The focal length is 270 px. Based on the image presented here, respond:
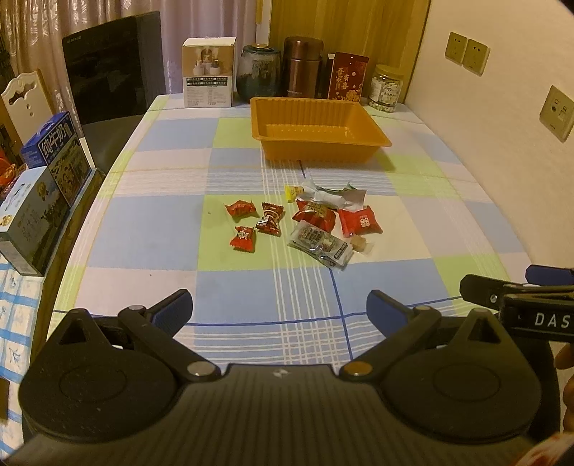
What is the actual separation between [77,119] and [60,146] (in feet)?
0.61

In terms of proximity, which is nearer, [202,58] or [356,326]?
[356,326]

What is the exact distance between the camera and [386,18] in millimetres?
589

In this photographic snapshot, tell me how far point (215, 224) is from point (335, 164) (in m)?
0.27

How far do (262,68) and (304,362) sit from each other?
662mm

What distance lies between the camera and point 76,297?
273 millimetres

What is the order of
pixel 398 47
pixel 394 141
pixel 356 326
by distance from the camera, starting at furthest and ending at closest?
pixel 398 47
pixel 394 141
pixel 356 326

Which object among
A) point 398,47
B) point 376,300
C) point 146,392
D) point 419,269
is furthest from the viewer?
point 398,47

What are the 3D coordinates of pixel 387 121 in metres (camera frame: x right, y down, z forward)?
(0.315, -0.307, 0.696)

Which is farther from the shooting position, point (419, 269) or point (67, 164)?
point (67, 164)

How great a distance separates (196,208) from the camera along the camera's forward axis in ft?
1.32

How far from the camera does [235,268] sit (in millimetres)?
338

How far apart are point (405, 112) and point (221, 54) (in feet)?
1.99

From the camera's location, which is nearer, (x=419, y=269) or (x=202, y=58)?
(x=419, y=269)

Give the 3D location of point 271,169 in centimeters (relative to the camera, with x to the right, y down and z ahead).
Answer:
(-1.5, -10.7, 49.2)

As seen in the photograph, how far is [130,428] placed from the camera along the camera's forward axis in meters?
0.04

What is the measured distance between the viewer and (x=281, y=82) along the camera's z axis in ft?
2.25

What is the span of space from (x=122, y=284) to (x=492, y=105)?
82.4cm

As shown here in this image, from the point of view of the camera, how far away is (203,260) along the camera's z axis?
1.117ft

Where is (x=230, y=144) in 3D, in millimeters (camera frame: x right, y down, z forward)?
(-103, -170, 534)

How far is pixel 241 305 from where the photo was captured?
30.4cm

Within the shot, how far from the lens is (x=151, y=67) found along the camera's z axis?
75.5cm

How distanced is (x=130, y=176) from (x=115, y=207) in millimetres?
84
